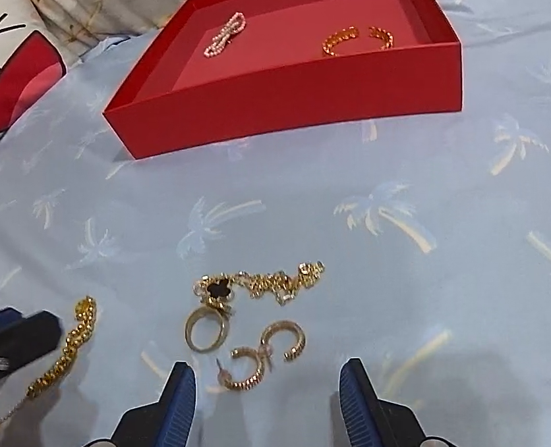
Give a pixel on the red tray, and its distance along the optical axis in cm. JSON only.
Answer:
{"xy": [287, 107], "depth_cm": 25.1}

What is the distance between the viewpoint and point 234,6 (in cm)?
42.0

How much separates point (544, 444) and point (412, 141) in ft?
0.568

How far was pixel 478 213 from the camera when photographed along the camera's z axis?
17.4 cm

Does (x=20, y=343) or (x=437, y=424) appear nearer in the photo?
(x=437, y=424)

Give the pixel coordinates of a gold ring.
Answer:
(207,331)

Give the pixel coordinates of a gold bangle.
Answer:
(356, 38)

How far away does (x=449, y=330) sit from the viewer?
0.139 m

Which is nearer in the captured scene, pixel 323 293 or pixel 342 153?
pixel 323 293

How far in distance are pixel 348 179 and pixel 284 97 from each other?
0.233ft

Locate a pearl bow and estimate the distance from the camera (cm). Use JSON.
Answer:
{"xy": [225, 35], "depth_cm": 39.2}

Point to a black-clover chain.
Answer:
[267,282]

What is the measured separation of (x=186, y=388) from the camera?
106 mm

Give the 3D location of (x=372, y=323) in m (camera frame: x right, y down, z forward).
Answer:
(0.038, 0.038, 0.151)

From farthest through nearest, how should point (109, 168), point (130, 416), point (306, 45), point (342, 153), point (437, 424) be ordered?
1. point (306, 45)
2. point (109, 168)
3. point (342, 153)
4. point (437, 424)
5. point (130, 416)

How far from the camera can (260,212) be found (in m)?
0.214

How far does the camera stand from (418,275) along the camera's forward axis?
0.160 metres

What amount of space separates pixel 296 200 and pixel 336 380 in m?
0.103

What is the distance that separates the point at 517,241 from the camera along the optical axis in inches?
6.17

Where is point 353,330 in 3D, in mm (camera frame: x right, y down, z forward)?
(30, 41, 151)

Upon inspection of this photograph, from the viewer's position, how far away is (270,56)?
1.141 ft

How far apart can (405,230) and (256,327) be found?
79mm
